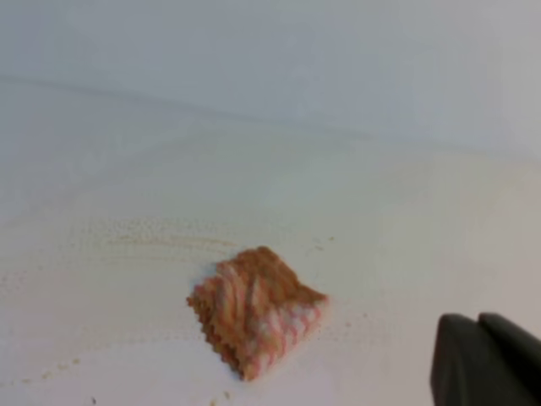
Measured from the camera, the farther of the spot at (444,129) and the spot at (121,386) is the spot at (444,129).
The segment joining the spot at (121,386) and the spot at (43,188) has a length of 0.257 metres.
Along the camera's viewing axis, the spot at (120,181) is 0.550 metres out.
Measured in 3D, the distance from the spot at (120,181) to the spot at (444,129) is 0.357 metres.
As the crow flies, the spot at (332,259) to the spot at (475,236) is 0.139 metres.
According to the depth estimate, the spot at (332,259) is 0.468 metres from the camera.
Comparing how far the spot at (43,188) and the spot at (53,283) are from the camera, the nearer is the spot at (53,283).
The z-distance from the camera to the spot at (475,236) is 0.487 metres.
